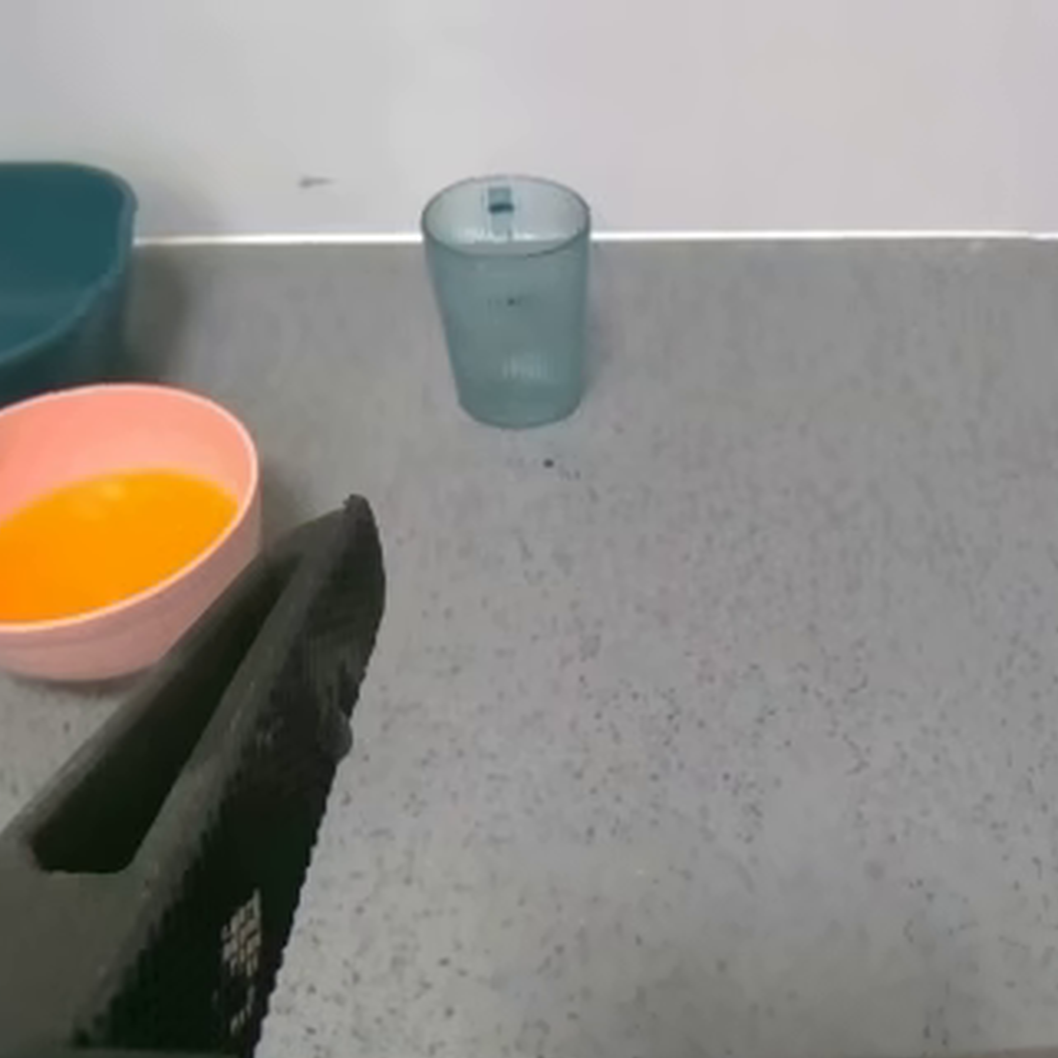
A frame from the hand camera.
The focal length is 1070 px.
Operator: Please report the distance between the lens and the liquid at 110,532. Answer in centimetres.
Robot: Close to 49.1 centimetres.
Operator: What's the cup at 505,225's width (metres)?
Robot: 0.074 metres or so.
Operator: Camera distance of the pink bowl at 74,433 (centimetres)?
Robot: The camera is 48.6 centimetres from the pink bowl at 74,433.
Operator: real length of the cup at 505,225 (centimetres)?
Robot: I'd put the cup at 505,225 at 13.1 centimetres.
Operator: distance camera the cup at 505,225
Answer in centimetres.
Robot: Approximately 57.5 centimetres.
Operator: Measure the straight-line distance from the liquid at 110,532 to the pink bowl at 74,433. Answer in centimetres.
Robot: About 4.7 centimetres, straight-line.
